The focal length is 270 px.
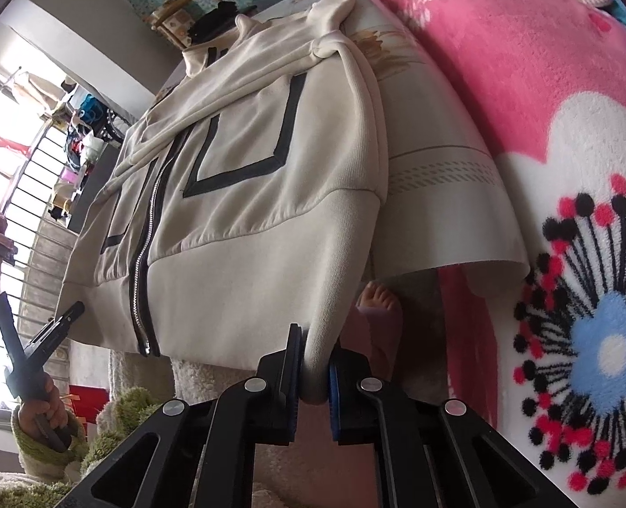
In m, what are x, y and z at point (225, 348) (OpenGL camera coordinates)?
(-0.056, -0.060, -0.159)

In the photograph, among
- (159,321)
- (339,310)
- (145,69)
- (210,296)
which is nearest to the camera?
(339,310)

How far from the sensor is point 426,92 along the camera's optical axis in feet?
0.441

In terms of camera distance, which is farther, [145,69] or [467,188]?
[145,69]

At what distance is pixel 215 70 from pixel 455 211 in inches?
15.98

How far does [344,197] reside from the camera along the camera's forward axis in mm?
114

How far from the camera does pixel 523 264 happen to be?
0.316ft

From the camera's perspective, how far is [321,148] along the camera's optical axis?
0.493ft

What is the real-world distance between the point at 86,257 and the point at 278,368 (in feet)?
1.350

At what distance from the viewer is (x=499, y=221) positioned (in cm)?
9.7

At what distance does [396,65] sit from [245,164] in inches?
5.46

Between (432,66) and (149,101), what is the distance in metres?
1.913

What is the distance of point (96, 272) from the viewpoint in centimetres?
29.6

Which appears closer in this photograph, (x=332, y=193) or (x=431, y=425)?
(x=431, y=425)

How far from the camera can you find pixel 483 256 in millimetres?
92

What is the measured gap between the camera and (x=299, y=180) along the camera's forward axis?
147 millimetres

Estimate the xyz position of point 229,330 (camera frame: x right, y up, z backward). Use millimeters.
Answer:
(-52, -47, -158)

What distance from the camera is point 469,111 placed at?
14.3 cm

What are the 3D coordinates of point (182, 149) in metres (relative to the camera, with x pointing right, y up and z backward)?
(-0.150, 0.122, -0.269)

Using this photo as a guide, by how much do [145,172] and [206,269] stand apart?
254mm

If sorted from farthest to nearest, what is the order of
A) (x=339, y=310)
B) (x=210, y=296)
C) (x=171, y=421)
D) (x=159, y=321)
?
(x=159, y=321) → (x=210, y=296) → (x=339, y=310) → (x=171, y=421)

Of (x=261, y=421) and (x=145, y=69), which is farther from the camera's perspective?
(x=145, y=69)

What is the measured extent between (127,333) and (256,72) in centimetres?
31.2
